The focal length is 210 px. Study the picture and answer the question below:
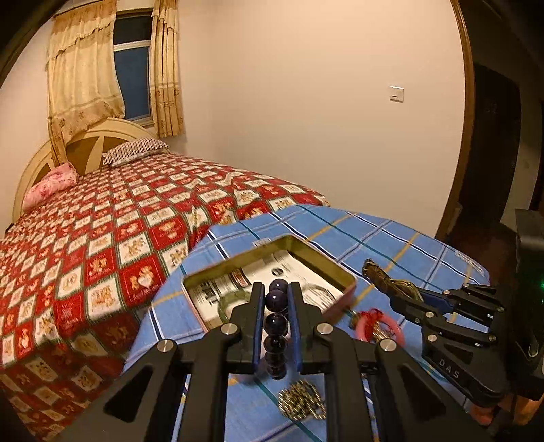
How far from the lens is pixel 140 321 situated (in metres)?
0.323

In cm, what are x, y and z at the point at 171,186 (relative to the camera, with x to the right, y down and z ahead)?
(-41.6, -19.6, 76.6)

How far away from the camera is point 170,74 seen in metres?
1.495

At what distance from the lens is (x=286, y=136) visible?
5.258 feet

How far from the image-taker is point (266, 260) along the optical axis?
13.99 inches

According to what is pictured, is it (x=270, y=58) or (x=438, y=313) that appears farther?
(x=270, y=58)

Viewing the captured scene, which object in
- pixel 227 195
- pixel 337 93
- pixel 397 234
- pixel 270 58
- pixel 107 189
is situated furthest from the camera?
pixel 270 58

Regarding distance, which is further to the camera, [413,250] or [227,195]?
[227,195]

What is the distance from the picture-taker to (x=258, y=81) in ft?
4.943

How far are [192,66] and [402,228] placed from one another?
2.578 metres

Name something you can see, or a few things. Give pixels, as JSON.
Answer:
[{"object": "dark bead bracelet", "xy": [275, 300]}]

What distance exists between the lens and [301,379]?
19.1 cm

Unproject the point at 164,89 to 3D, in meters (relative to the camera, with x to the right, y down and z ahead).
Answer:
(-1.120, -1.483, 1.543)

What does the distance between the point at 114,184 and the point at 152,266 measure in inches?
35.14

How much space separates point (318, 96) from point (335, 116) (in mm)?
206

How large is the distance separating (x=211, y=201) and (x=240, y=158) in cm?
173.4

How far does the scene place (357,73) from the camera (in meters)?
0.977

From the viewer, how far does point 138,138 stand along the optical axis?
62.76 inches
